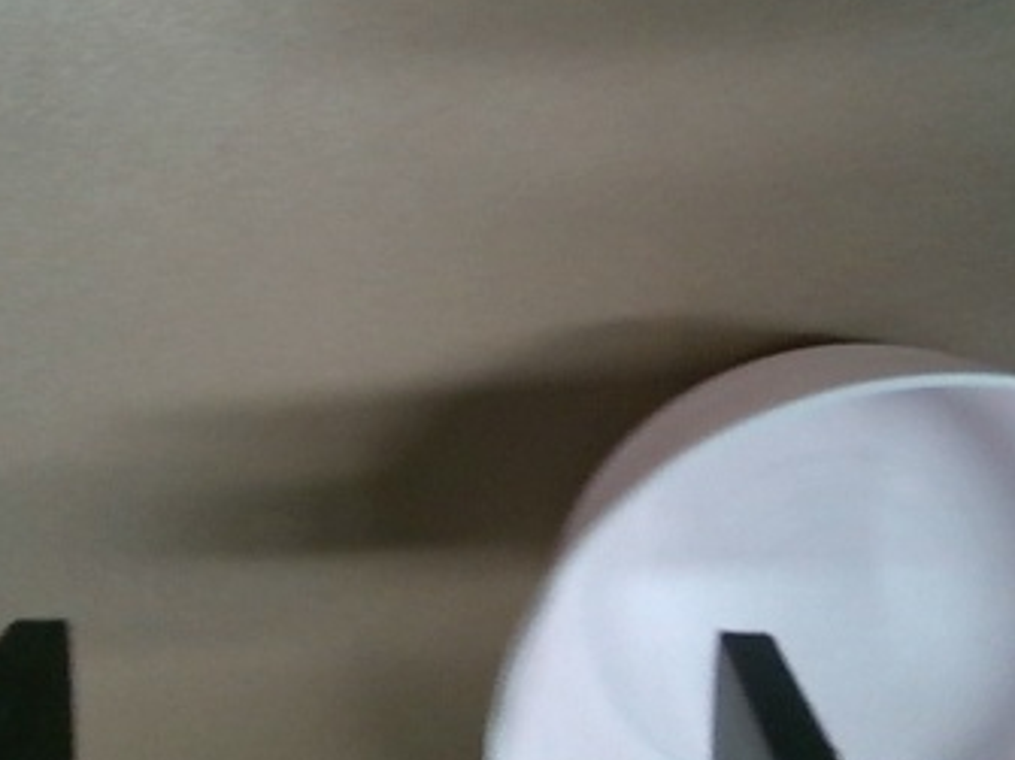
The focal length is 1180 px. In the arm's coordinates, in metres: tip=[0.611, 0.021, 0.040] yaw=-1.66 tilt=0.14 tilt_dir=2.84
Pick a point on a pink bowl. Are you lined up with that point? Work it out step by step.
Pink bowl: pixel (1001, 582)
Going straight down, the gripper lands at: (414, 568)
Error right in the image ≈ 0.101 m
Error up in the image ≈ -0.002 m
Image right, in the arm's axes = (cos(yaw), sin(yaw)) = (cos(-1.66), sin(-1.66)) = (-0.089, -0.996)
Image up, in the arm's axes = (-sin(yaw), cos(yaw)) = (0.996, -0.089)
Move = error right * image right + error up * image up = 0.101 * (-0.089, -0.996) + (-0.002) * (0.996, -0.089) = (-0.011, -0.100) m
Target = tip + move = (0.611, 0.021) + (-0.011, -0.100) = (0.600, -0.079) m
Length of the move = sqrt((-0.011)^2 + (-0.100)^2) = 0.101 m
Lined up (within 0.02 m)? 0.101 >= 0.02, so no
